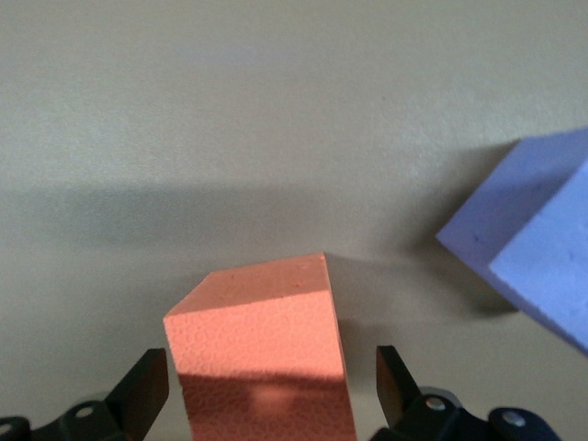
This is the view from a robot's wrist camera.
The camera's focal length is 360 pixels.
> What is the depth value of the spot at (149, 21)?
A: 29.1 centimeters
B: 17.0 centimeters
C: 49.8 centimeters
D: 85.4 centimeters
B
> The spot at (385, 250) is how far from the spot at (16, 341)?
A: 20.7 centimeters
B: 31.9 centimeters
A
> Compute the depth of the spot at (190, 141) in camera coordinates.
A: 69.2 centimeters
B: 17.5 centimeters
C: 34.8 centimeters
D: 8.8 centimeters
B
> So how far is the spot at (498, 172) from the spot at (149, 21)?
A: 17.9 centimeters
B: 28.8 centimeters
A
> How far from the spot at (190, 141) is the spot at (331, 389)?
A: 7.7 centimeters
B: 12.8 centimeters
B
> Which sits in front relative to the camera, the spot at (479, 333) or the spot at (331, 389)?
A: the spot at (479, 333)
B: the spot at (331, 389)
B
